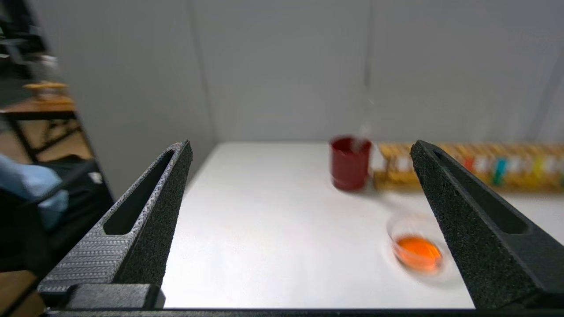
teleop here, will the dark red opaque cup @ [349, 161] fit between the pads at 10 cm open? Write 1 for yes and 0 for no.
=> 1
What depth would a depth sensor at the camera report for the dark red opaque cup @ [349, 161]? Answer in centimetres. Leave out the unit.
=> 52.7
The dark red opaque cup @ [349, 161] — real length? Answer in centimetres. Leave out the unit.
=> 11.0
